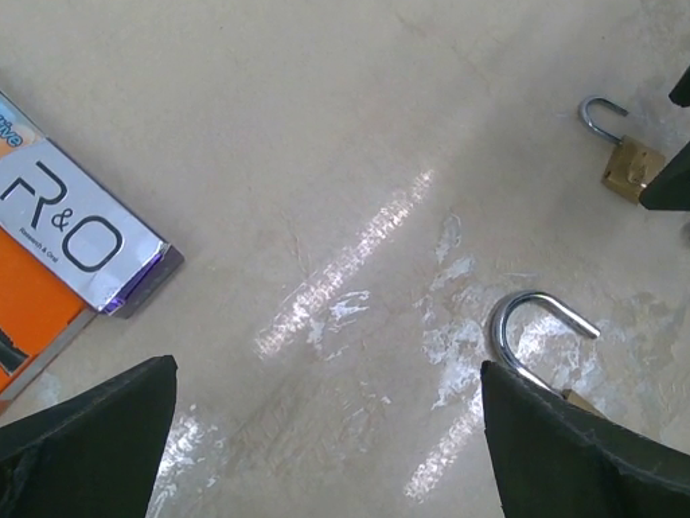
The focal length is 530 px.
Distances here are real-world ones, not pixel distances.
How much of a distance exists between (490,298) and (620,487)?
0.831ft

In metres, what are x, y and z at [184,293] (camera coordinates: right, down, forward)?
(-0.090, 0.020, 0.296)

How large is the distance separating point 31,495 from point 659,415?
34.3 cm

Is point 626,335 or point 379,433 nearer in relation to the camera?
point 379,433

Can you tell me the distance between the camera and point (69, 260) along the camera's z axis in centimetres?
25.2

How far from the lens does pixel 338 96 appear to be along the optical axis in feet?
1.097

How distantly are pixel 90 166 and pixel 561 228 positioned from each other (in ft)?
0.946

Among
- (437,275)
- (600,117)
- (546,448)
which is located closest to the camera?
(546,448)

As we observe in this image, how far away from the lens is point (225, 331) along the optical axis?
29.4 cm

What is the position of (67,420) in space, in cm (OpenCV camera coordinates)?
(-5.1, 3.0, 9.6)

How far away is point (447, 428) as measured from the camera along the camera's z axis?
297 mm

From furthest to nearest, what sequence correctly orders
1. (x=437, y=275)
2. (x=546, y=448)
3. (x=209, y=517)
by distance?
(x=437, y=275) > (x=209, y=517) > (x=546, y=448)

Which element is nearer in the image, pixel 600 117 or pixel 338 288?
pixel 338 288

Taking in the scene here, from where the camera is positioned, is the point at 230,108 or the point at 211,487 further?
the point at 230,108

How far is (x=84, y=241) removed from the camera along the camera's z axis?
25.5 centimetres

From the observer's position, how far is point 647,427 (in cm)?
31.1

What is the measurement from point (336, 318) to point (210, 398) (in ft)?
0.273

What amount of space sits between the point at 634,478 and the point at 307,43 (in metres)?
0.324

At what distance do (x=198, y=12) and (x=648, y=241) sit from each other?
0.324 m

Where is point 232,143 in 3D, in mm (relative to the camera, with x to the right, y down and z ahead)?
(-68, -69, 319)

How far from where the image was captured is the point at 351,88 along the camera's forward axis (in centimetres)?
33.6

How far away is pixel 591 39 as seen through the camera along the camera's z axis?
1.204 ft

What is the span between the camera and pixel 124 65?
32.2 cm
